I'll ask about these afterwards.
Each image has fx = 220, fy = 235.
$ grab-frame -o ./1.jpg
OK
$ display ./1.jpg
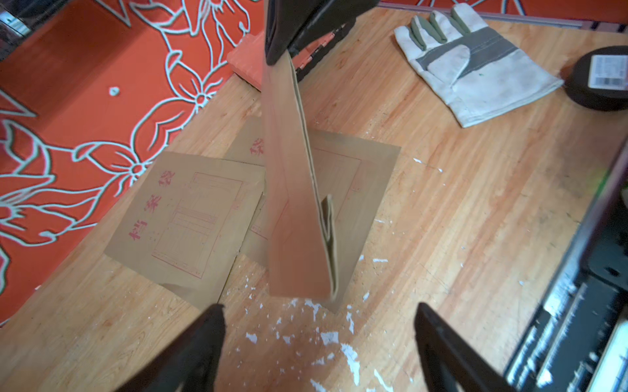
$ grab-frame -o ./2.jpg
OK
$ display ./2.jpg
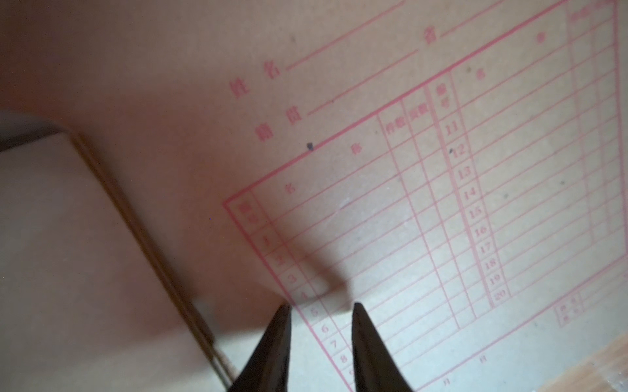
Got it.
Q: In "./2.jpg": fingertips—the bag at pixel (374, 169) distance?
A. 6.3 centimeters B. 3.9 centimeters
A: A. 6.3 centimeters
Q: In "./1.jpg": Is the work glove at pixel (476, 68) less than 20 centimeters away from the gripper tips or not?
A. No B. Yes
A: A. No
